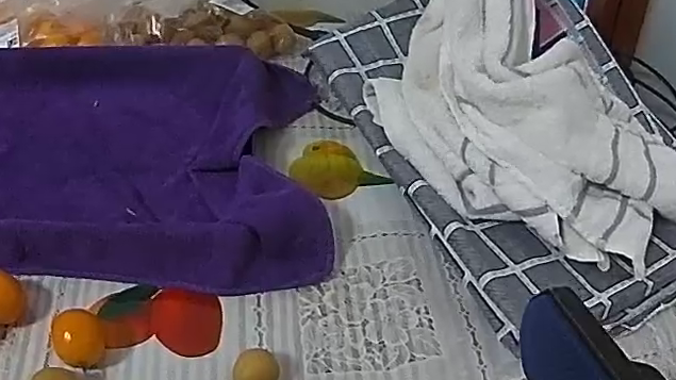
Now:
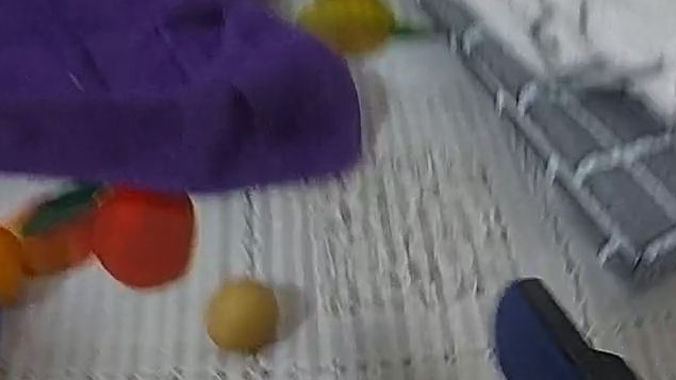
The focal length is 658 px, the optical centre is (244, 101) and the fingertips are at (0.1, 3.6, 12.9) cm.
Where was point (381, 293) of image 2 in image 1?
[346, 360]
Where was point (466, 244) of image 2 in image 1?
[404, 329]
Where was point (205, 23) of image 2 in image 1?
[224, 172]
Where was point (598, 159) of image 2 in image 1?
[495, 273]
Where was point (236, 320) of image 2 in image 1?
[251, 376]
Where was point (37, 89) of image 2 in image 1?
[97, 217]
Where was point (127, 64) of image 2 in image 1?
[165, 201]
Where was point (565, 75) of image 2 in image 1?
[479, 214]
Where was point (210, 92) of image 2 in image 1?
[231, 226]
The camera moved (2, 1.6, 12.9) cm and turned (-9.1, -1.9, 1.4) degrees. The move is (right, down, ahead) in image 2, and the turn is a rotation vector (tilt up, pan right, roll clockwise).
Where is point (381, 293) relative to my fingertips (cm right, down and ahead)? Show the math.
In image 1: (346, 360)
Lens distortion: too large to triangulate
Depth ≈ 22.9 cm
Right of the camera ≈ 5.0 cm
Down from the camera ≈ 7.0 cm
Offset = (right, down, depth) - fingertips = (5.0, 7.0, 22.9) - (0.1, 3.6, 12.9) = (4.9, 3.4, 10.0) cm
Is that point where the fingertips would close? no
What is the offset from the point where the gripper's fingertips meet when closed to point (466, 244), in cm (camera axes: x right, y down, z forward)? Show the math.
In image 1: (404, 329)
Lens distortion: large, but it mostly cancels out here
With the camera's turn undone = (404, 329) rotated by (9.1, 1.9, -1.4) degrees = (424, 215)
Parallax in x = 424 - 466 = -42 px
Pixels from centre = 424 - 244 = 180 px
Depth = (focal length * move right - pixels from centre * move ahead) / parallax = (658 * 2 - 180 * 12.9) / (-42) = (1316 - 2322) / (-42) = -1006 / (-42) = 24.0 cm
Right of the camera ≈ 8.6 cm
Down from the camera ≈ 5.5 cm
Offset = (right, down, depth) - fingertips = (8.6, 5.5, 24.0) - (0.1, 3.6, 12.9) = (8.5, 1.9, 11.1) cm
Is that point where the fingertips would close? no
